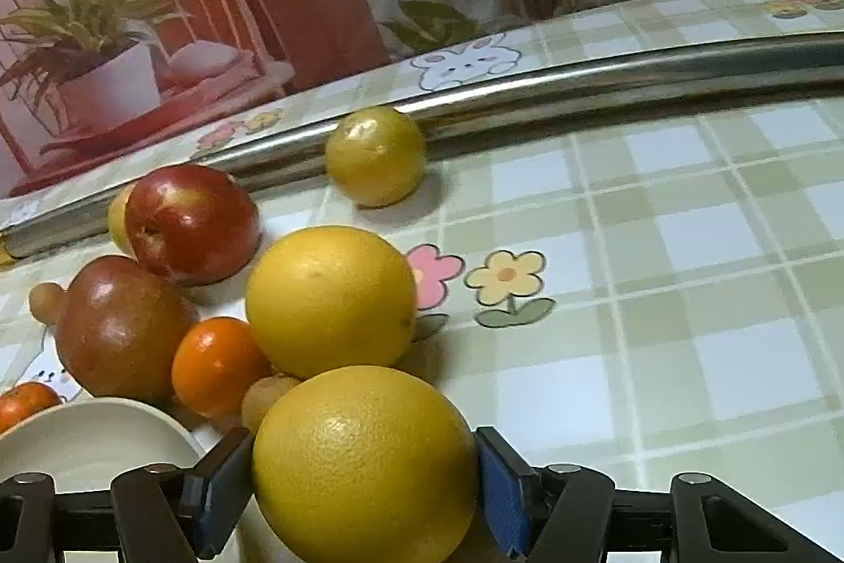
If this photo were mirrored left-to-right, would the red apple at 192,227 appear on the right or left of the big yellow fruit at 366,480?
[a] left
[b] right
b

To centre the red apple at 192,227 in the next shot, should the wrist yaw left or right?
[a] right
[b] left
b

